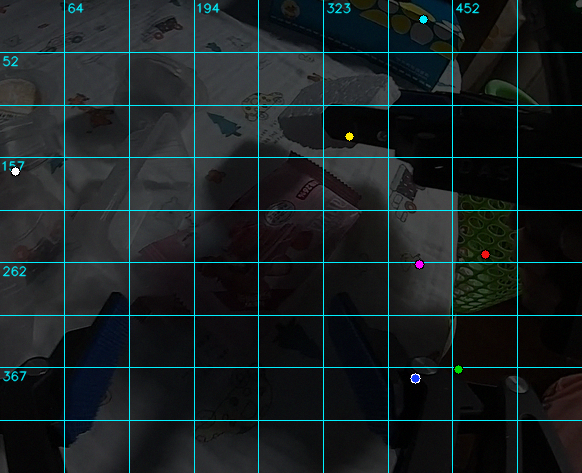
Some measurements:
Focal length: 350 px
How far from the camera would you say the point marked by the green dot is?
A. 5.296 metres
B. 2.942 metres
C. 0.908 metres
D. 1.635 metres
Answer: C.
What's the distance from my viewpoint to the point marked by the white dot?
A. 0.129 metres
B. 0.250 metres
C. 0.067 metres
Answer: A.
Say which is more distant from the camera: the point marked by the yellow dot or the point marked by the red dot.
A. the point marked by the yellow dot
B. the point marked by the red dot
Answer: B.
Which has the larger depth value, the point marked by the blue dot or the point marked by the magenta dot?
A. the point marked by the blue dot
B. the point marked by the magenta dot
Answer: B.
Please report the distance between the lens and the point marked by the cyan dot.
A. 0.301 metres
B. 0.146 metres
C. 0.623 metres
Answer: A.
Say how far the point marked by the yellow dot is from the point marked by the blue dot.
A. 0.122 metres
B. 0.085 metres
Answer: A.
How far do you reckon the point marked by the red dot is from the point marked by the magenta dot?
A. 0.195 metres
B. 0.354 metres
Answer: A.
